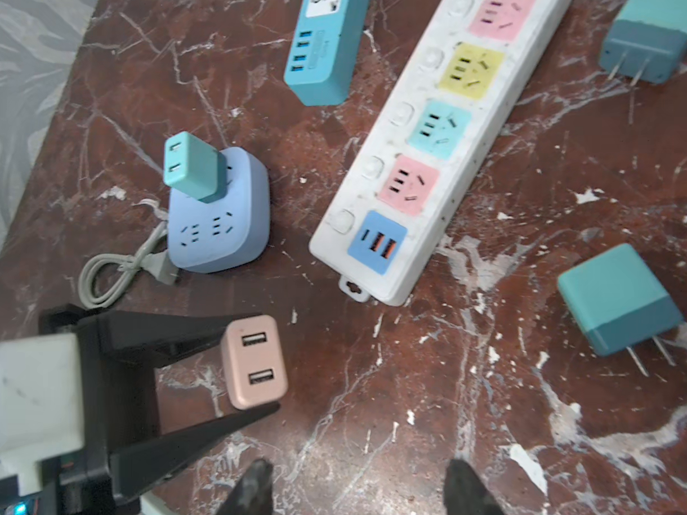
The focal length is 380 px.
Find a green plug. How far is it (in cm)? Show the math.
Position in the image: (191, 168)
Endpoints: (183, 193), (207, 143)
Size in pixels = √((207 − 183)² + (193 − 143)²) = 55 px
Physical size ≈ 4.4 cm
Distance from the camera = focal length × physical size ÷ size in pixels = 380 × 4.4 ÷ 55 = 30.4 cm
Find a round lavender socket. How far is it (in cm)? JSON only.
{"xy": [217, 224], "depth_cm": 33.5}
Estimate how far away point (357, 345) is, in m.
0.288
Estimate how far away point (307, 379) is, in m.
0.300
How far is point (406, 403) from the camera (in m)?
0.263
